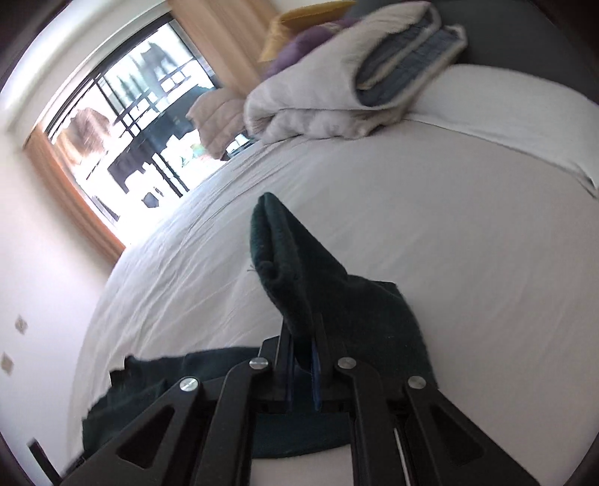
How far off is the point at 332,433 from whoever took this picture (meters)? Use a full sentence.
Measured from the camera, the point at 332,433 is 0.138 meters away.
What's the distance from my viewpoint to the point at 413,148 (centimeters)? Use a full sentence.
The camera is separated from the point at 413,148 by 36.6 centimeters.
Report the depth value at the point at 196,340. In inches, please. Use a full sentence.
In camera coordinates, the point at 196,340 has a depth of 11.7 inches.
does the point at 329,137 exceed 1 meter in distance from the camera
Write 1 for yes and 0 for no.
0
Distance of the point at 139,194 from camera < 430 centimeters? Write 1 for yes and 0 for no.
1
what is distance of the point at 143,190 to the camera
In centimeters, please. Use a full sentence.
From where the picture was taken, the point at 143,190 is about 282.7 centimeters away.
